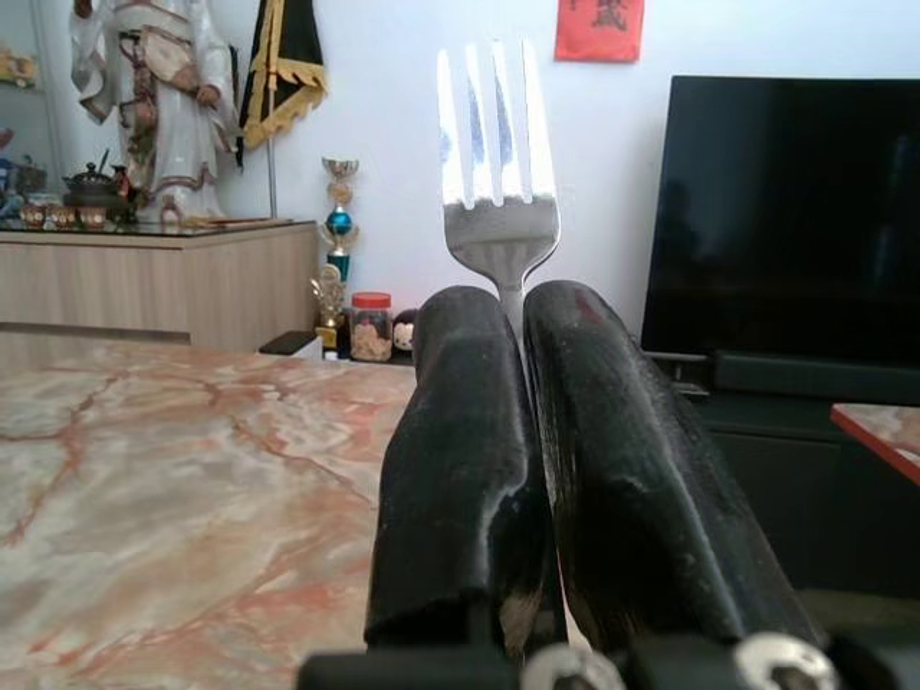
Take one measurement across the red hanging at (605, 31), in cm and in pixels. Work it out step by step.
Actual span ~ 19.3 cm
Edge pixels: (557, 31), (641, 31)
Span in pixels = 641 - 557 = 84 px
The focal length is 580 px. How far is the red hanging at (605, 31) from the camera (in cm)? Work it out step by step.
Depth = focal length * actual span / span in pixels = 580 * 19.3 / 84 = 133.3 cm
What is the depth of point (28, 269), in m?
1.055
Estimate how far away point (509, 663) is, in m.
0.063
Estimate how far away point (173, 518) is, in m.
0.459
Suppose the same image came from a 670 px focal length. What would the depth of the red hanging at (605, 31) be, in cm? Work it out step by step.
Depth = focal length * actual span / span in pixels = 670 * 19.3 / 84 = 153.9 cm
